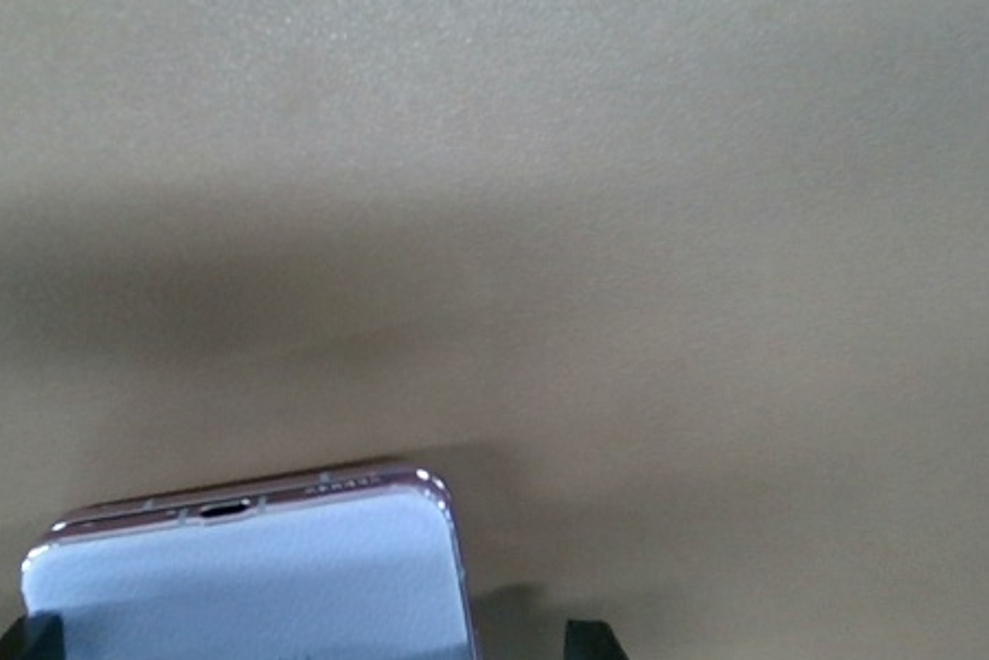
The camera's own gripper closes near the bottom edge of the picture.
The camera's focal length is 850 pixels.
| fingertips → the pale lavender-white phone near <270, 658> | 2.0 centimeters |
